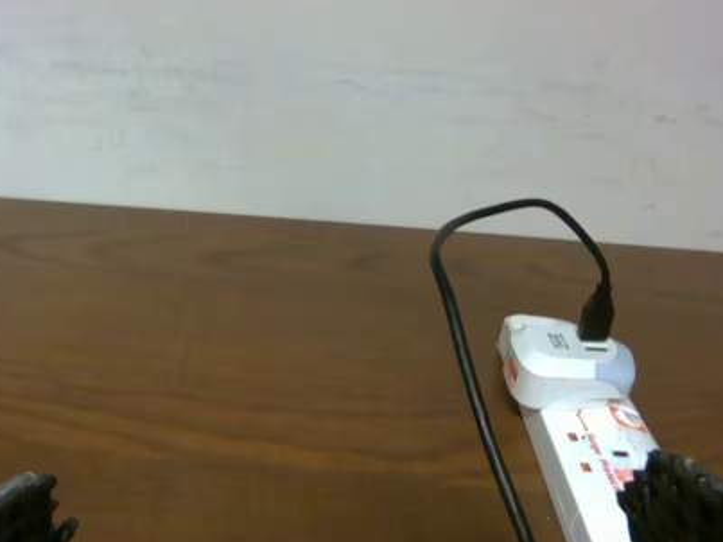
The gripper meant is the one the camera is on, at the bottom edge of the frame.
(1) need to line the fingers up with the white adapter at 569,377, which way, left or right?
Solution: right
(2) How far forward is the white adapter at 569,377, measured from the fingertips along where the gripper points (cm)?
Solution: 21.2 centimetres
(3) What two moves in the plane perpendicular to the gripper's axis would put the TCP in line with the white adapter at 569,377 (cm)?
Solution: 13.6 centimetres right, then 10.2 centimetres down
